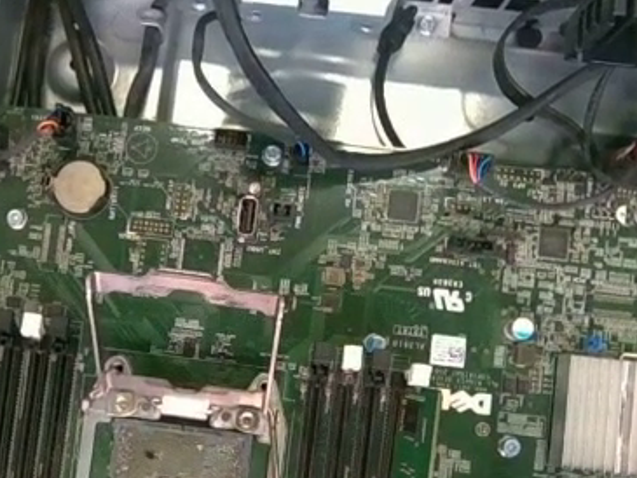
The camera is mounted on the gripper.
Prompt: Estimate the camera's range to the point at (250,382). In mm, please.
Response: 254

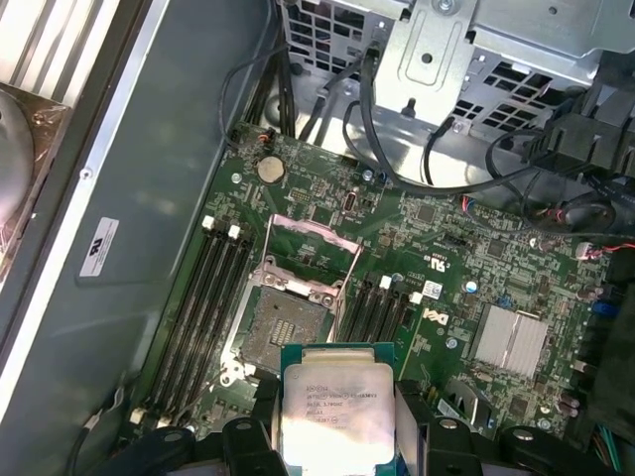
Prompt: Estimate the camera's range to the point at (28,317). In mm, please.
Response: 150

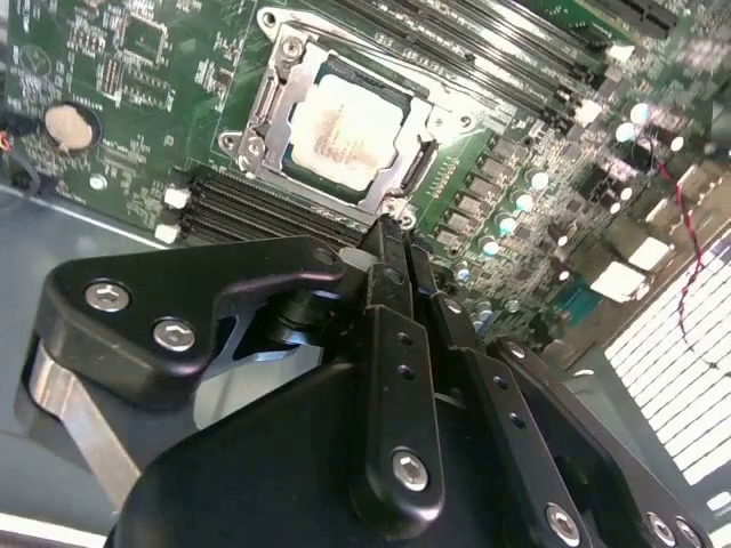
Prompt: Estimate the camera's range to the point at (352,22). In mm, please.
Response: 182

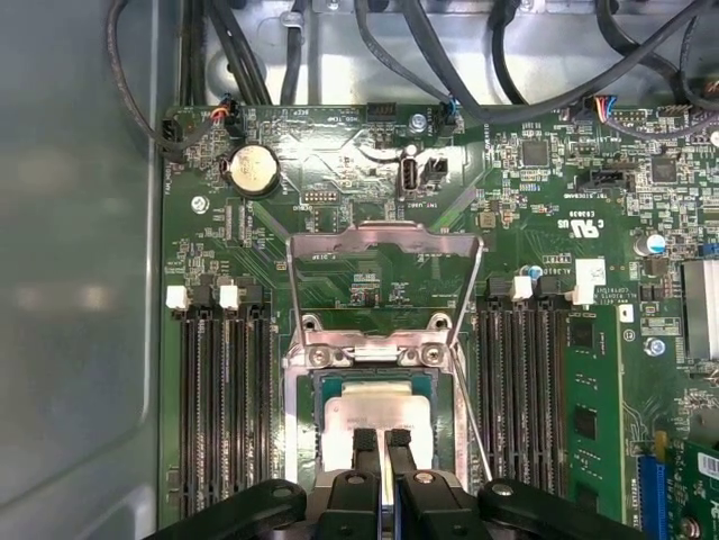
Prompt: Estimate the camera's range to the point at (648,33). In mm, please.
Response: 216

